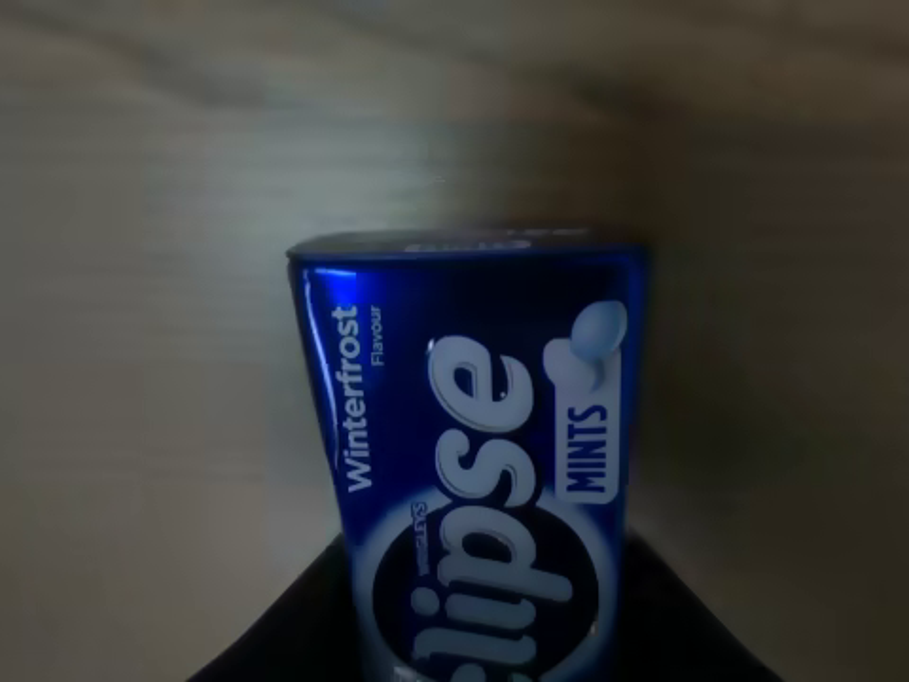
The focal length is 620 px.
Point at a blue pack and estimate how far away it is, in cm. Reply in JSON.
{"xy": [472, 328], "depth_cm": 6.2}
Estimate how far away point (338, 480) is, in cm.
6.8
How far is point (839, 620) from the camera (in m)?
0.146
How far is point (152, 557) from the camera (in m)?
0.145
